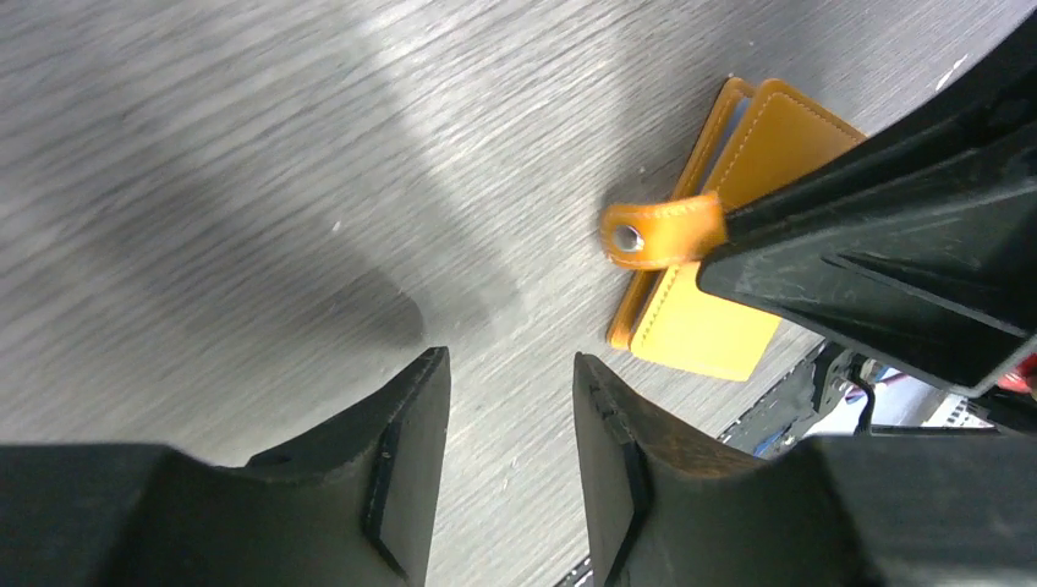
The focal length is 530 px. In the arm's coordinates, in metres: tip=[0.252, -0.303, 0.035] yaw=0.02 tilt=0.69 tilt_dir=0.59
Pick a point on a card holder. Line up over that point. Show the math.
Card holder: pixel (772, 137)
Going straight down, the gripper lands at: (473, 329)
Offset right in the picture ≈ 0.104 m
Offset up in the picture ≈ 0.049 m
Picture right, in the arm's axes = (cos(yaw), sin(yaw)) = (cos(0.02), sin(0.02)) = (1.000, 0.020)
Picture up, in the arm's axes = (-sin(yaw), cos(yaw)) = (-0.020, 1.000)
Move = offset right × picture right + offset up × picture up = 0.104 × (1.000, 0.020) + 0.049 × (-0.020, 1.000) = (0.103, 0.051) m
New position = tip + move = (0.252, -0.303) + (0.103, 0.051) = (0.355, -0.252) m
Length of the move = √(0.103² + 0.051²) = 0.115 m
Lined up to begin with (within 0.02 m)? 0.115 ≥ 0.02, so no
